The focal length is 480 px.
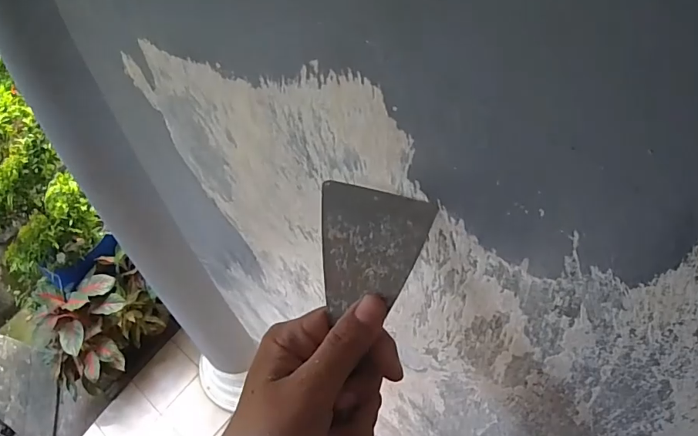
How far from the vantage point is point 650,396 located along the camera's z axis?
18.2 centimetres

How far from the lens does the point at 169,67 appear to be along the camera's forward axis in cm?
31.9

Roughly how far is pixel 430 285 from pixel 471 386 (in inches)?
4.11

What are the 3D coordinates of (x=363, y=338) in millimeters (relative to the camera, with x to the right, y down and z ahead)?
(7, 58, 225)

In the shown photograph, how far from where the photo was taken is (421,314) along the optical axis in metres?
0.31

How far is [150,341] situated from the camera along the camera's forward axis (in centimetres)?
200.0

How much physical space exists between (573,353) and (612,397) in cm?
3.5

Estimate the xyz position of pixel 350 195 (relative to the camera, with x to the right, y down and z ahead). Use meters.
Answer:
(0.001, -0.011, 0.238)

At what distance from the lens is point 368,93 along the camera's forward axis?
204 mm

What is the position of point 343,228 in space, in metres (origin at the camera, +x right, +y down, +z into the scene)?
(-0.003, 0.005, 0.241)

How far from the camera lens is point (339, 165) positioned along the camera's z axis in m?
0.26

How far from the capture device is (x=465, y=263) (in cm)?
23.2

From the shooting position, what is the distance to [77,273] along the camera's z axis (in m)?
1.80

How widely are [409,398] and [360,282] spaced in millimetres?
249

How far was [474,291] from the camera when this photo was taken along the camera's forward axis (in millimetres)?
245
